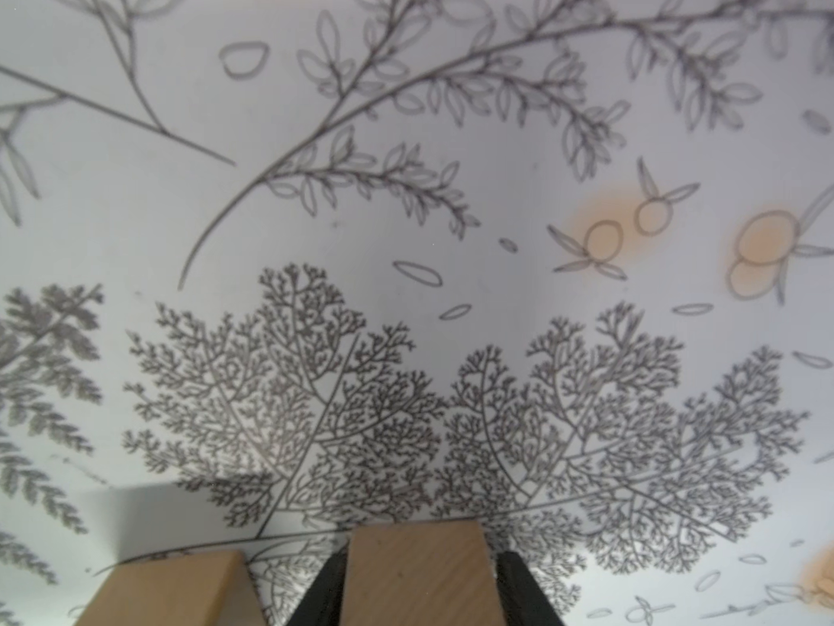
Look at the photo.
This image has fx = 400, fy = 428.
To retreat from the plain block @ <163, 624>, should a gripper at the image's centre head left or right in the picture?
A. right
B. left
A

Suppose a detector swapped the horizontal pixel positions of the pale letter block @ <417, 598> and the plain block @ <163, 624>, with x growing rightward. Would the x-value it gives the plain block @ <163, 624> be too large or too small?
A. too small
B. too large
B

